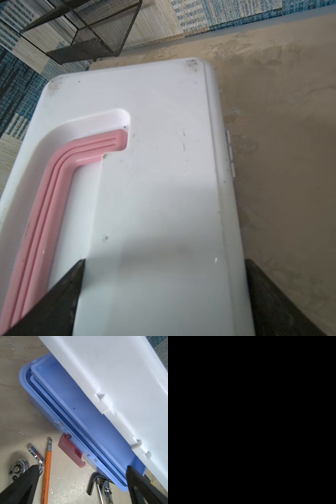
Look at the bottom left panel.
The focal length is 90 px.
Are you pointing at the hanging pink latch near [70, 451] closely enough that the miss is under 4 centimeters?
yes
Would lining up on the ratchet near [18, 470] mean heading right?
no
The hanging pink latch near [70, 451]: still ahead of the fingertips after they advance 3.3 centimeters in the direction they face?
yes
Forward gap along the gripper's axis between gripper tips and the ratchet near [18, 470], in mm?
~38 millimeters
